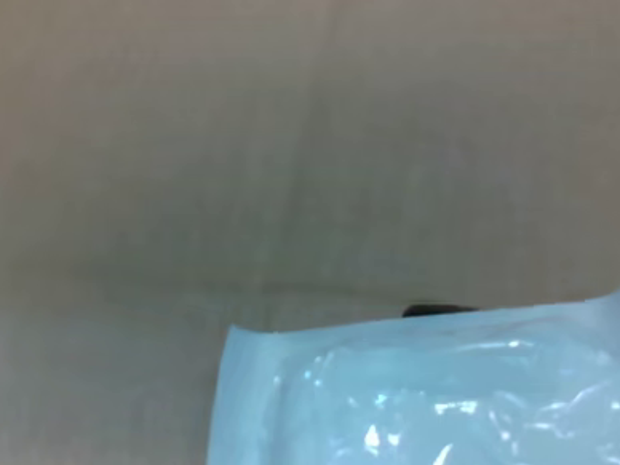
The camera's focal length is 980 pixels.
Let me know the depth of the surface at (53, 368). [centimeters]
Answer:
17.3 centimeters, roughly.
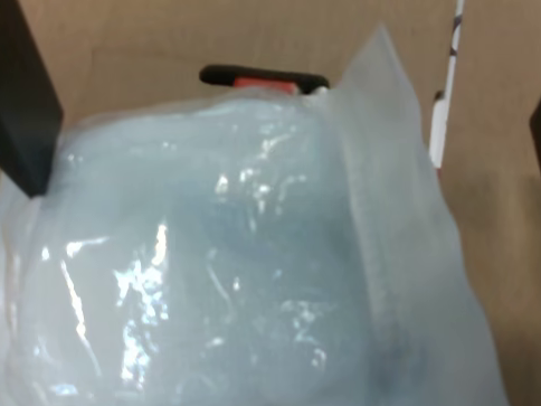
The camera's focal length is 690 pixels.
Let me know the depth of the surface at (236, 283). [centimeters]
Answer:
11.2 centimeters, roughly.
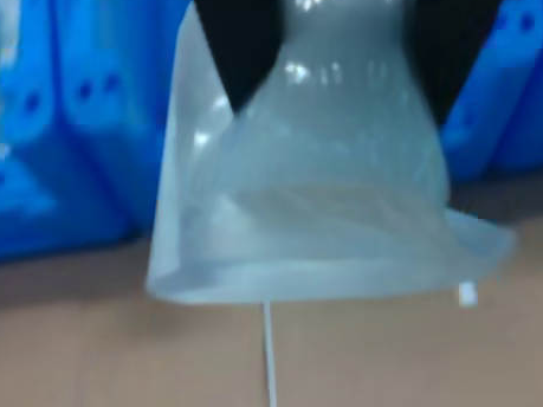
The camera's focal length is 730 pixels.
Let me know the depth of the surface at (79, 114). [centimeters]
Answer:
22.6 centimeters, roughly.
